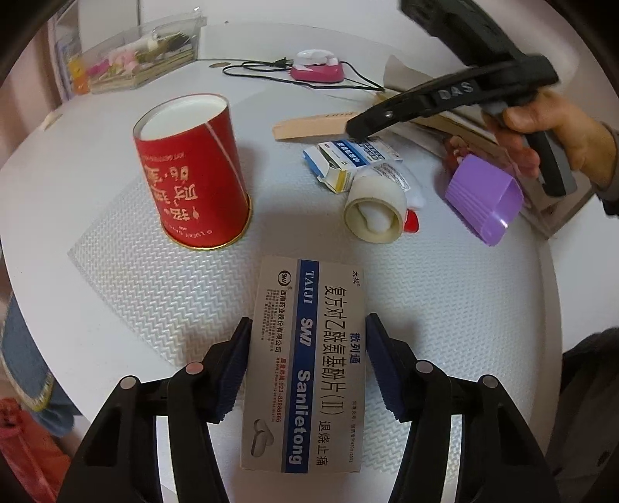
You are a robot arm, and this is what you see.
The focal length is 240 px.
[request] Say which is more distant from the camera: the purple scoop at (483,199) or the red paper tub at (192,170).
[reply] The purple scoop
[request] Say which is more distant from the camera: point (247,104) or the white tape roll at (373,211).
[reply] Point (247,104)
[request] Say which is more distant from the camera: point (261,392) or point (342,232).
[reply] Point (342,232)
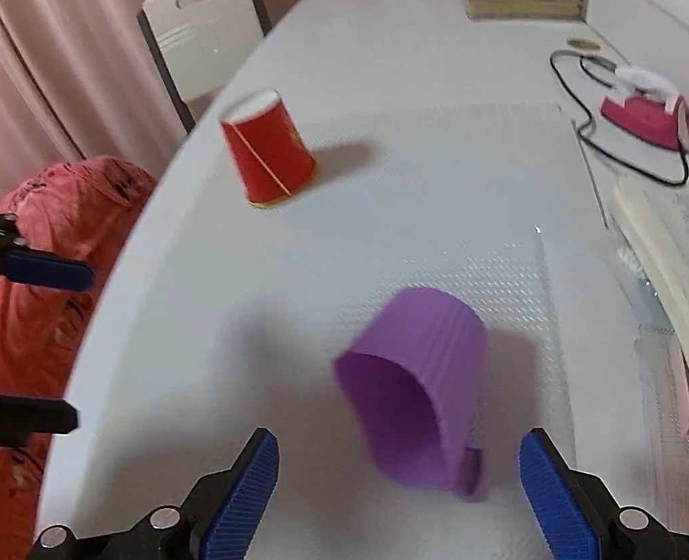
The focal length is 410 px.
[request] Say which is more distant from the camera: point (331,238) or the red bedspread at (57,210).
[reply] The red bedspread at (57,210)
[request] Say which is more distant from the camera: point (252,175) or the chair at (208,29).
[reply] The chair at (208,29)
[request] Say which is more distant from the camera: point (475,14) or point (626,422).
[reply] Point (475,14)
